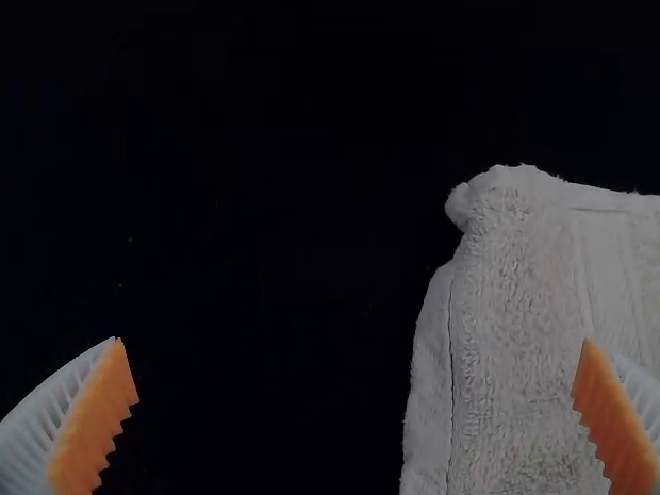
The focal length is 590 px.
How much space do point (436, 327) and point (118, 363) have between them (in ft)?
0.292

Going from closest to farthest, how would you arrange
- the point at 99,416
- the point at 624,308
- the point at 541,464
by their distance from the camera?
1. the point at 99,416
2. the point at 541,464
3. the point at 624,308

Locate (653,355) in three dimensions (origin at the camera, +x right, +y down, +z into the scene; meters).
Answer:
(0.108, 0.036, 0.167)

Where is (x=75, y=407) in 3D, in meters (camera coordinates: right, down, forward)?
(-0.048, 0.029, 0.096)

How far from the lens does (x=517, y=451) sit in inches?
5.91

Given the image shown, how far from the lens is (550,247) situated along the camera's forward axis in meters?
0.172

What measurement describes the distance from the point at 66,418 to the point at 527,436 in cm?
12.3

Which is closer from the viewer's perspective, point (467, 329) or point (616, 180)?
point (467, 329)

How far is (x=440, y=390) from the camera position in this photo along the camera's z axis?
0.510 ft

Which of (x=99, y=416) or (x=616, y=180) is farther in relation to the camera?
(x=616, y=180)

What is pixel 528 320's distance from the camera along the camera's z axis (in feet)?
0.538

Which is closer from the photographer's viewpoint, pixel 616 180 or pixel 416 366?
pixel 416 366

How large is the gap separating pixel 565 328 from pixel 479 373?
3.4cm

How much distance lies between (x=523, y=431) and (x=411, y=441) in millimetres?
33

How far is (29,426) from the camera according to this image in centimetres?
8.7

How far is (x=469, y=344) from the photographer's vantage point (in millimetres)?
157

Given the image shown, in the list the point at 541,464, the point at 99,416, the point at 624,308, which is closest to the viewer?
the point at 99,416

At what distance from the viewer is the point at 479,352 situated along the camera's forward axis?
15.7 centimetres

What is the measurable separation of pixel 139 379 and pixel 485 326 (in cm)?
9.9

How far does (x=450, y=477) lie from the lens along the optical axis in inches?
5.75

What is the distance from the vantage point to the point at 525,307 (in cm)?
16.5

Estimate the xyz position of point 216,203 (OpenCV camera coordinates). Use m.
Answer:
(-0.036, -0.014, 0.180)
